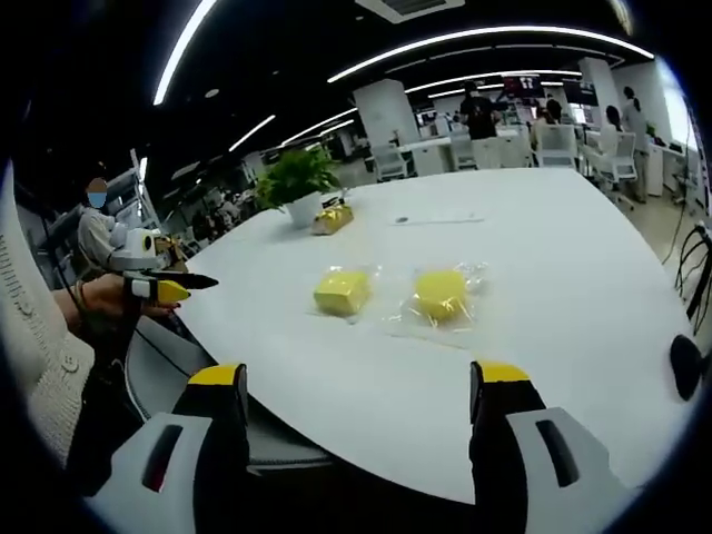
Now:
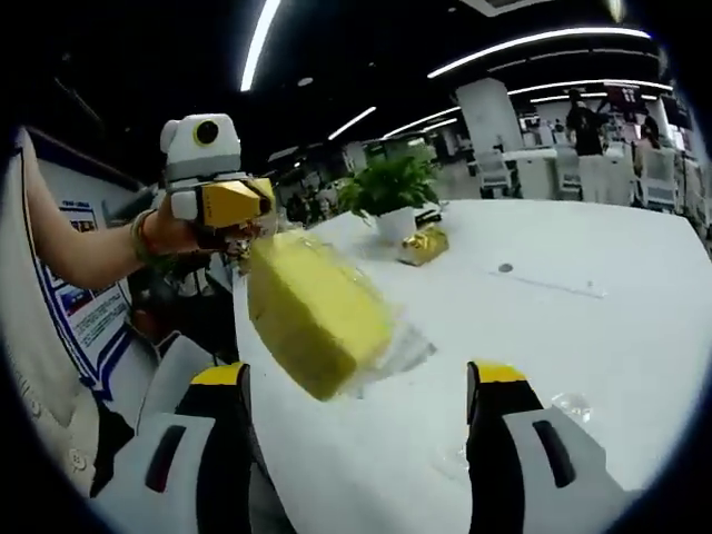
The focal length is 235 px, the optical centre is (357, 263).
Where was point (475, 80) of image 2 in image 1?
[373, 82]
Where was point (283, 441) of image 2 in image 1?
[259, 372]
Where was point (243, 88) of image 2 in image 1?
[155, 101]
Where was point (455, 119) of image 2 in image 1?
[352, 120]
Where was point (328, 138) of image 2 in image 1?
[229, 150]
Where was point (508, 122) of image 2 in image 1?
[405, 118]
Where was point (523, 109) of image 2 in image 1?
[420, 105]
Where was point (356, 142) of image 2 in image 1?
[255, 153]
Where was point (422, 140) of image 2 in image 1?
[318, 144]
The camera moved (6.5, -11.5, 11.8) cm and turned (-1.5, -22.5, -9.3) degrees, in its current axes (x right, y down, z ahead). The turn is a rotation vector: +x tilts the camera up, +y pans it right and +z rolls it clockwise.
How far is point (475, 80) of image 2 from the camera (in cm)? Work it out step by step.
Same point in image 1: (373, 82)
Lens distortion: too large to triangulate
Depth ~ 367.2 cm
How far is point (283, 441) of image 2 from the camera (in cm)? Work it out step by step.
Same point in image 1: (259, 372)
Lens distortion: too large to triangulate
Depth ~ 26.7 cm
